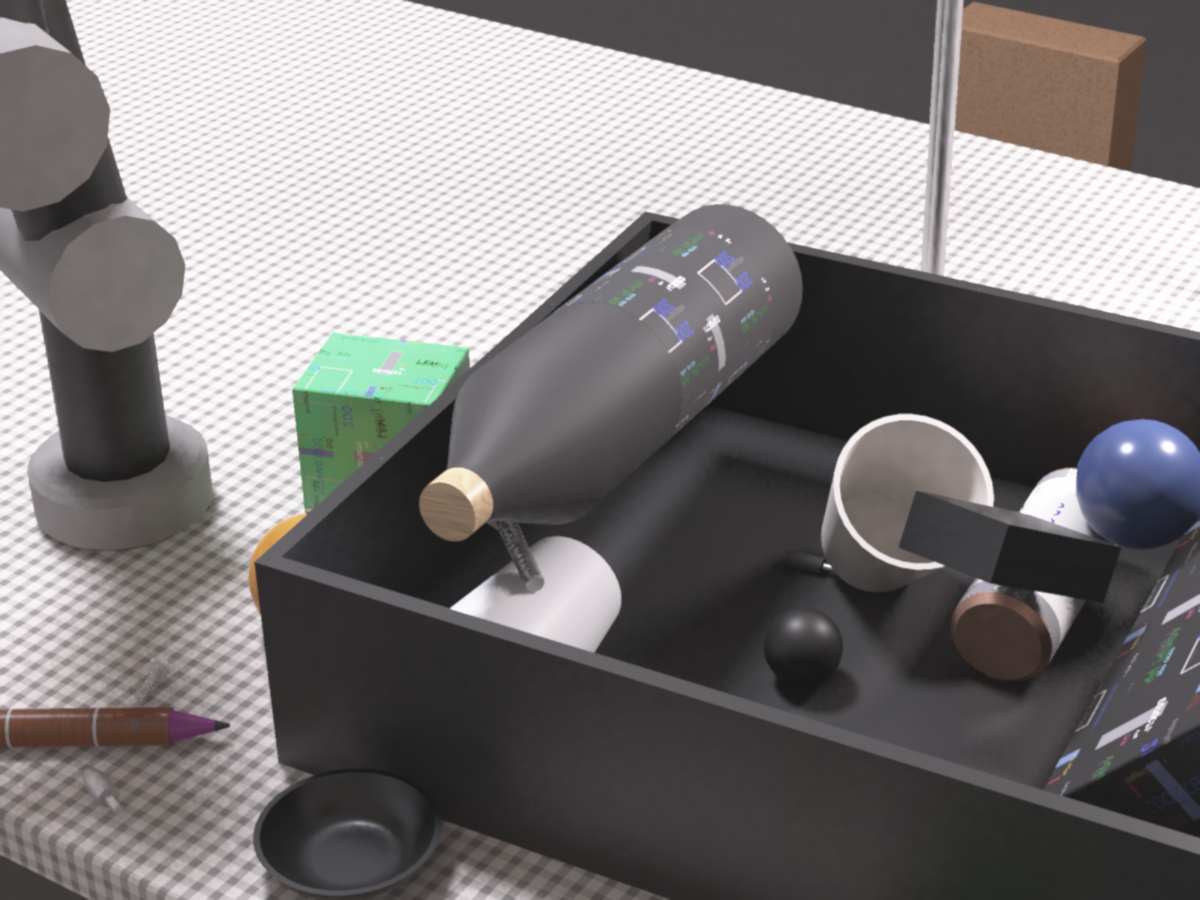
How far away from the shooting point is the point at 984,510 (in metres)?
1.093

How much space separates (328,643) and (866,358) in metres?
0.407

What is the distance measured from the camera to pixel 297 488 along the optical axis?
1.338 m

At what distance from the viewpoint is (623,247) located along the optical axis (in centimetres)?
132.7

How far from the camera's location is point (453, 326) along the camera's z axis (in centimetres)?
149.6

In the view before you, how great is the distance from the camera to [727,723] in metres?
0.974

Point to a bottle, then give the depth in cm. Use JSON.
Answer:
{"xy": [614, 373], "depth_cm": 112.0}

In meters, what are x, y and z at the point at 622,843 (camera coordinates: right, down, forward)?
(0.010, 0.177, 1.042)

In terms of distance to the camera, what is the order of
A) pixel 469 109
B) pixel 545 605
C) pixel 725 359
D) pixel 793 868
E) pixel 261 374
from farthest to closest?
pixel 469 109 > pixel 261 374 > pixel 725 359 > pixel 545 605 > pixel 793 868

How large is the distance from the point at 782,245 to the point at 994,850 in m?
0.439

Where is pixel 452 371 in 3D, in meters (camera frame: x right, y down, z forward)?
(-0.079, -0.042, 1.234)

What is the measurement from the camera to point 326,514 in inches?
43.26

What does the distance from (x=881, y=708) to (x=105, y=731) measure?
38.3 cm

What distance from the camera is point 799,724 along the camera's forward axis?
3.150 ft

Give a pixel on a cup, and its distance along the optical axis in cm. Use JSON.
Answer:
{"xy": [887, 493], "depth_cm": 125.0}

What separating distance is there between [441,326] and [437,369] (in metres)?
0.263

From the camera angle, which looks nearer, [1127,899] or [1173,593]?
[1127,899]

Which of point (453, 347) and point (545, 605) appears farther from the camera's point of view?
point (453, 347)

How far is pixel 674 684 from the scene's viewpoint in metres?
0.984
